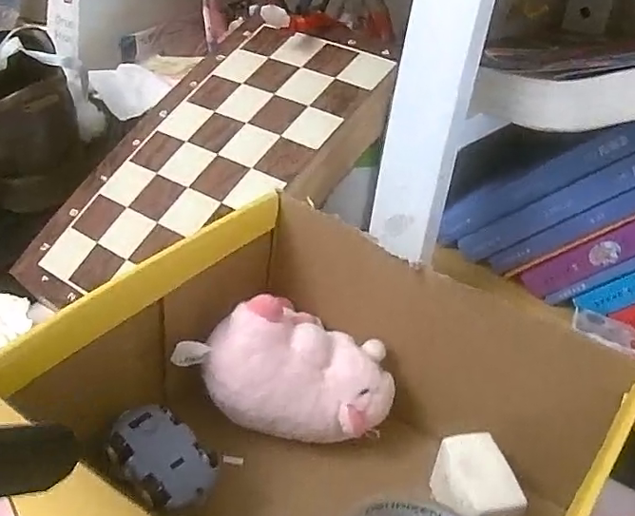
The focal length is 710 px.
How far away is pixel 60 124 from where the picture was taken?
0.49 metres

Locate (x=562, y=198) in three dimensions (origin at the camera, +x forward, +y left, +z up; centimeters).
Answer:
(46.1, -16.3, 4.4)

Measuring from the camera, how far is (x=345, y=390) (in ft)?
1.25

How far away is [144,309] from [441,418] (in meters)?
0.18

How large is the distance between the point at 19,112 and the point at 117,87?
0.560ft

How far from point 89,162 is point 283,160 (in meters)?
0.17

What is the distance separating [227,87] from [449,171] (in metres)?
0.19

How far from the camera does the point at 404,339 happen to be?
0.40m

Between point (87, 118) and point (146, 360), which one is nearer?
point (146, 360)

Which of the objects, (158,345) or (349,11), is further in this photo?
(349,11)

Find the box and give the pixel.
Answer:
[570, 508]

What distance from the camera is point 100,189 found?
48.3 centimetres

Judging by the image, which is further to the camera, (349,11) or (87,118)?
(349,11)

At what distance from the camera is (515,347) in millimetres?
360

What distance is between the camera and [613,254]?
0.45 m

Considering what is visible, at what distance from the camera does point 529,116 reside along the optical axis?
0.41 meters

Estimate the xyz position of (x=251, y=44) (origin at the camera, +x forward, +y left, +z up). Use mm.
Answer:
(536, 55, 167)

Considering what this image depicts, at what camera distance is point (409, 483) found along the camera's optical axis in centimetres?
39.1
